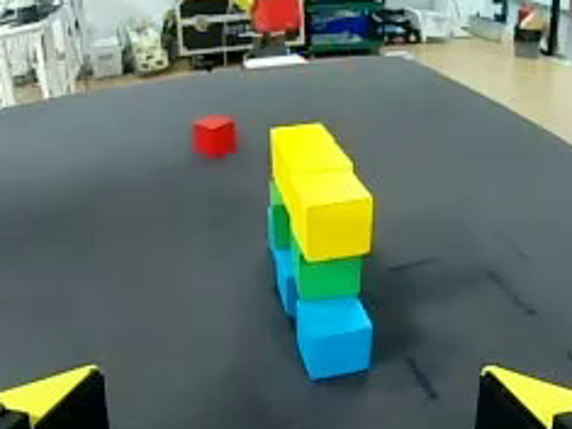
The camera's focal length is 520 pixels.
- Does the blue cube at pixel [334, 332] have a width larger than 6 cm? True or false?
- False.
